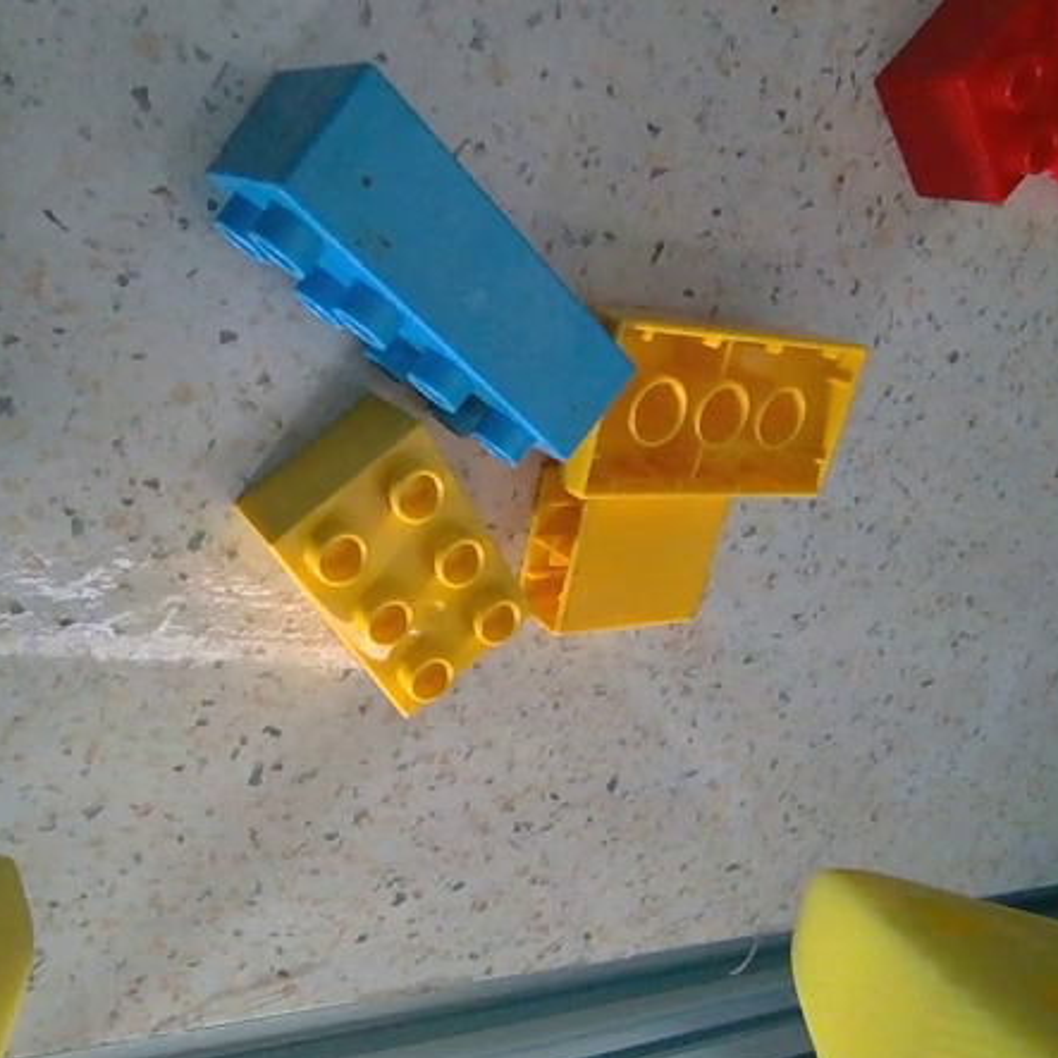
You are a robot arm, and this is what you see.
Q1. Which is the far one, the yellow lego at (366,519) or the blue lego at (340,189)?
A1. The yellow lego

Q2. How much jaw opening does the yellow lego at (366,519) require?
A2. 0.031 metres

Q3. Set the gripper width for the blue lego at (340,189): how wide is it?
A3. 0.025 metres

